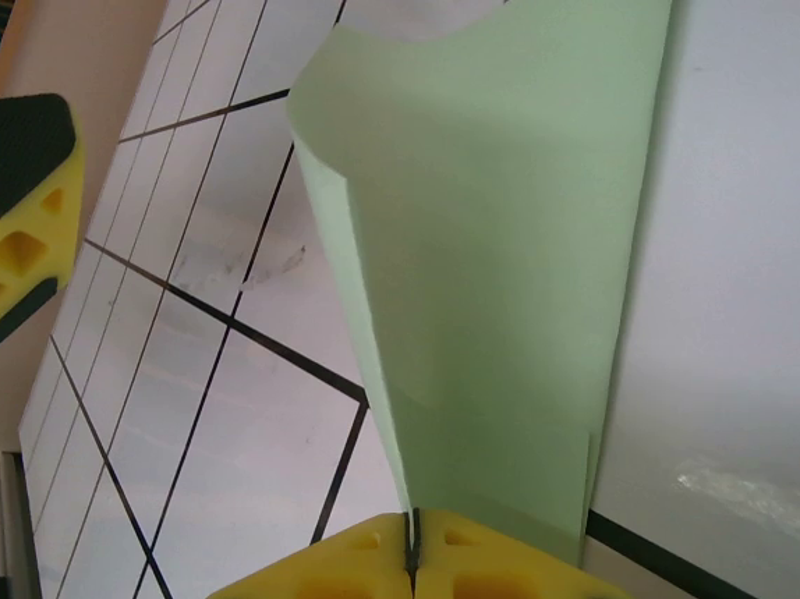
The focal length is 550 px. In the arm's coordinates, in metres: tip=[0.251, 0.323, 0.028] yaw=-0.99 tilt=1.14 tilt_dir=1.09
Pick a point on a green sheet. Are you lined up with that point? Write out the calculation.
Green sheet: pixel (501, 279)
Where the gripper would land if lowered straight down: (483, 549)
Offset right in the picture: about 0.019 m
Offset up in the picture: about 0.046 m
Picture right, in the arm's axes = (cos(yaw), sin(yaw)) = (cos(-0.99), sin(-0.99)) = (0.549, -0.836)
Picture up, in the arm's axes = (-sin(yaw), cos(yaw)) = (0.836, 0.549)
Move = offset right * picture right + offset up * picture up = 0.019 * (0.549, -0.836) + 0.046 * (0.836, 0.549) = (0.049, 0.009) m
Target = tip + move = (0.251, 0.323) + (0.049, 0.009) = (0.300, 0.332) m
Distance to move = sqrt(0.049^2 + 0.009^2) = 0.050 m
Lined up (within 0.02 m)? 0.050 >= 0.02, so no
